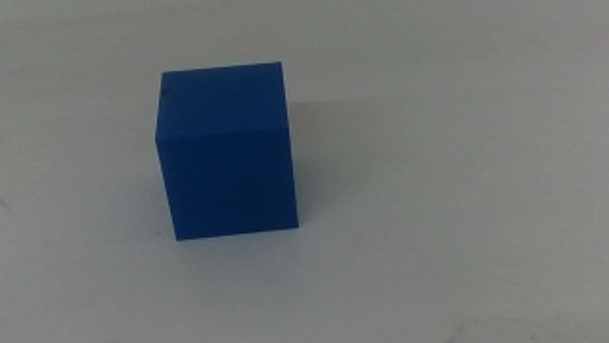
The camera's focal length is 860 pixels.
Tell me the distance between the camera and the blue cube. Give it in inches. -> Depth: 13.0 in.
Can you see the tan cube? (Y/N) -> N
